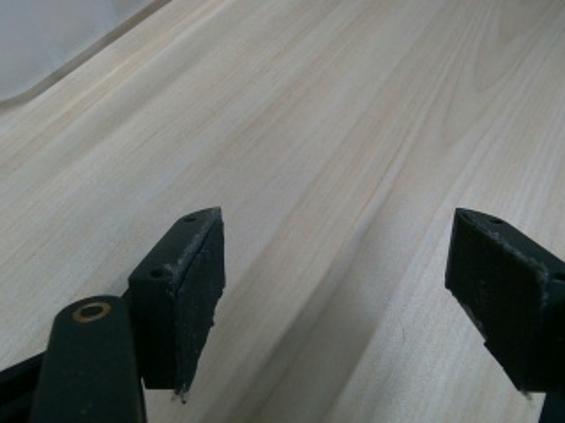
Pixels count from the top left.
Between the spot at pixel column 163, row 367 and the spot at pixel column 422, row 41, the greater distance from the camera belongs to the spot at pixel column 422, row 41.
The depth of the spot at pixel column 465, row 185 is 6.1 inches.
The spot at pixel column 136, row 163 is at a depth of 5.5 inches.
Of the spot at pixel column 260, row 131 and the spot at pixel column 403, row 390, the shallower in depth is the spot at pixel column 403, row 390.
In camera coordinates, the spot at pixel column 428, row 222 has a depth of 5.7 inches.
